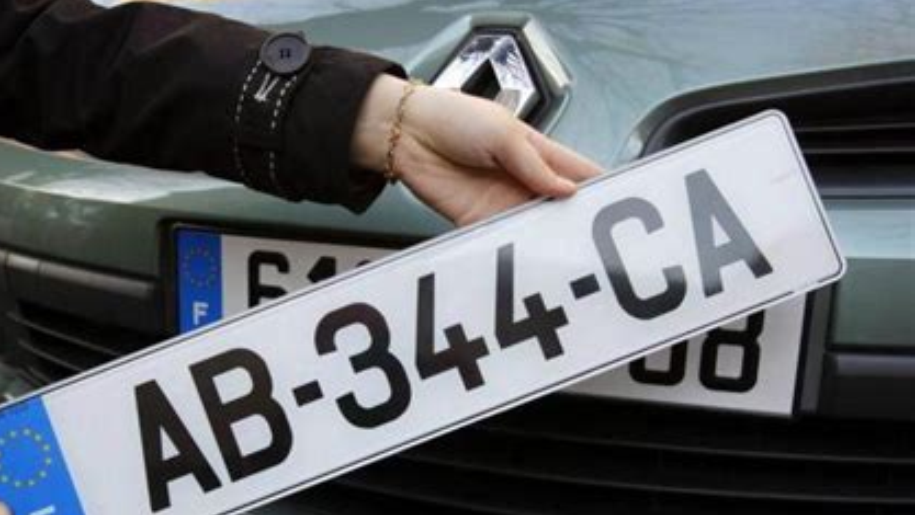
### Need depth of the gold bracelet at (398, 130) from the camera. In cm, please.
~107.1 centimetres.

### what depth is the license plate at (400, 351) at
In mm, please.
~1080 millimetres.

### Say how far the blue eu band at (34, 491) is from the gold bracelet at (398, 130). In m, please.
~0.316 metres.

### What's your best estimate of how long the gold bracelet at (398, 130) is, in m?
~0.063 metres.

